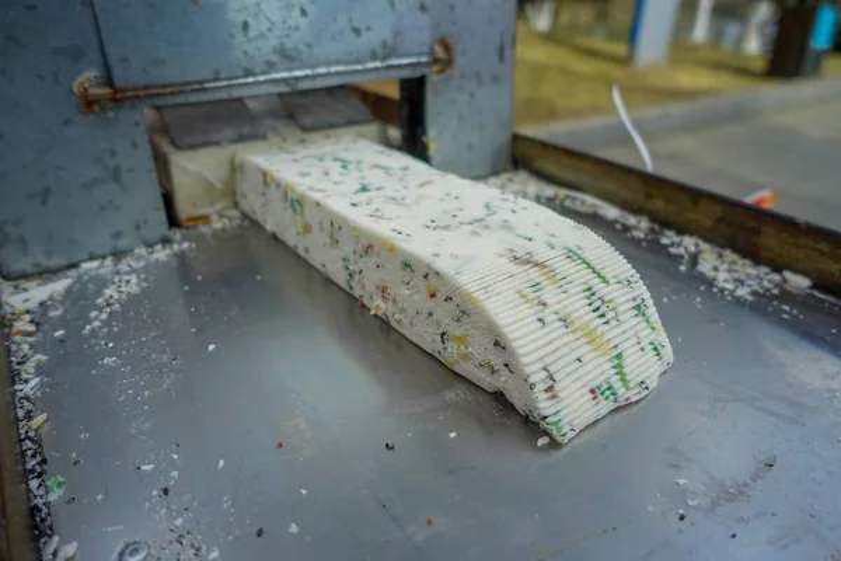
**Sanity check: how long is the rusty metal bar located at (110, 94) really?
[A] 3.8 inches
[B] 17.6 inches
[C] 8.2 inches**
[C]

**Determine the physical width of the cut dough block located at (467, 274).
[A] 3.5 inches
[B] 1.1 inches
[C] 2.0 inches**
[A]

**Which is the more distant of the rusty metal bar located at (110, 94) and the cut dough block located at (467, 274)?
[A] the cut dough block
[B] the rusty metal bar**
[B]

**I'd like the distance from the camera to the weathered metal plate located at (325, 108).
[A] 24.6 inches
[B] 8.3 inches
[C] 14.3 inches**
[A]

